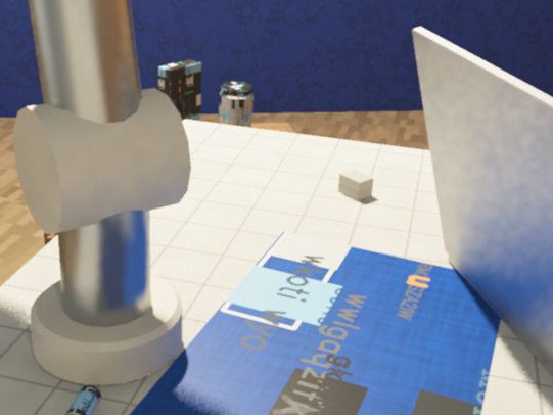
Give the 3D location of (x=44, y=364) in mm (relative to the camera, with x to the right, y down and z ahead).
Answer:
(-159, 108, 529)

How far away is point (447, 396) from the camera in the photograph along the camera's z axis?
21.19 inches

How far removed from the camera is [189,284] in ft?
2.136

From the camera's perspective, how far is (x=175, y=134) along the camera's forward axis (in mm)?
494

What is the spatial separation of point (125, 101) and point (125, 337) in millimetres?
158

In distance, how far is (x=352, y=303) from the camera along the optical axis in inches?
25.17

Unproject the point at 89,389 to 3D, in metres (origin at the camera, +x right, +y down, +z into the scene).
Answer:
(-0.121, 0.118, 0.499)

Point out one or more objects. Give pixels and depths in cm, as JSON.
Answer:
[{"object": "block", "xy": [356, 184], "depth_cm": 82.1}, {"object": "battery", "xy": [79, 413], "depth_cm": 47.9}]

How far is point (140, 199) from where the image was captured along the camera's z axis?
493 millimetres

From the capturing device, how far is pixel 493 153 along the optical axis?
1.775ft

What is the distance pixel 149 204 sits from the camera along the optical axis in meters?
0.506

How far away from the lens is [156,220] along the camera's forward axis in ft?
2.481

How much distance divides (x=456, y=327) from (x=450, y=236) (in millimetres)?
101
